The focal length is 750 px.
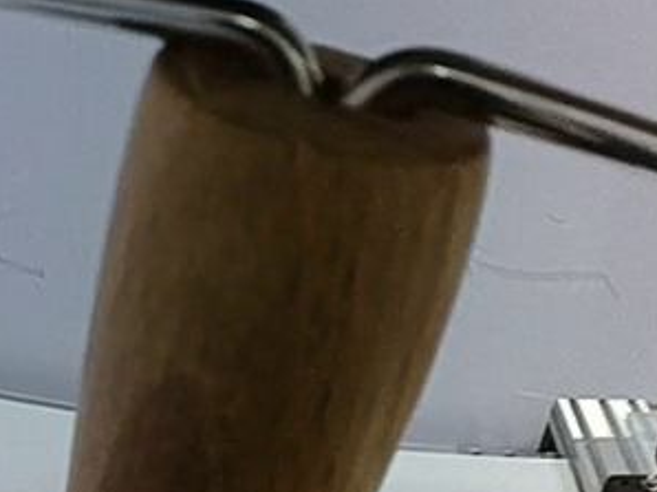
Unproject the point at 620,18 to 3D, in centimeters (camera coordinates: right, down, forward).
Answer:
(21.1, -15.3, 49.0)

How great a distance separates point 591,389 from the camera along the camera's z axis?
602mm

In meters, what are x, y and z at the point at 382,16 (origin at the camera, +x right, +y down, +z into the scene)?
(0.039, -0.150, 0.484)

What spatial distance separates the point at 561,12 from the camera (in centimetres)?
48.8

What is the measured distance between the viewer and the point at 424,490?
0.53m

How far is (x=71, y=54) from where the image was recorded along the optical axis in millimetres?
490

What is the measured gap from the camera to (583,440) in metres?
0.58

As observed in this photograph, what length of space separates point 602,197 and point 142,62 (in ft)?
1.14

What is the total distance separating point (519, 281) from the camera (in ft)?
1.84

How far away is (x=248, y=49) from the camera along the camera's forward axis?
6.3 centimetres

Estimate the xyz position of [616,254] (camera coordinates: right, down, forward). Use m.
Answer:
(0.223, 0.009, 0.555)

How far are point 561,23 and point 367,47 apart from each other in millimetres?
138

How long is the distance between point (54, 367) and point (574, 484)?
433mm

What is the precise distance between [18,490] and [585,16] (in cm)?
51.3

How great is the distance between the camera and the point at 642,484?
523 mm

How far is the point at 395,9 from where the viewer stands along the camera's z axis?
19.03 inches
